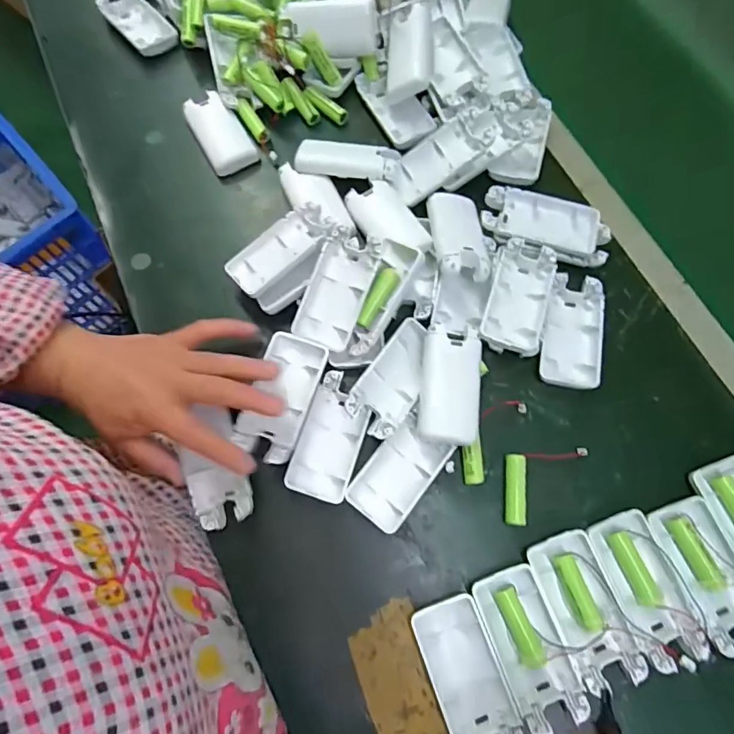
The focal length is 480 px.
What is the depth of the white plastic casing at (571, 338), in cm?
38.9
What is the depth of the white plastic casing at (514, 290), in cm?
38.8
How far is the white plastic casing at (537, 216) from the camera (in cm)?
40.8
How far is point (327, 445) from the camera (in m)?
0.358
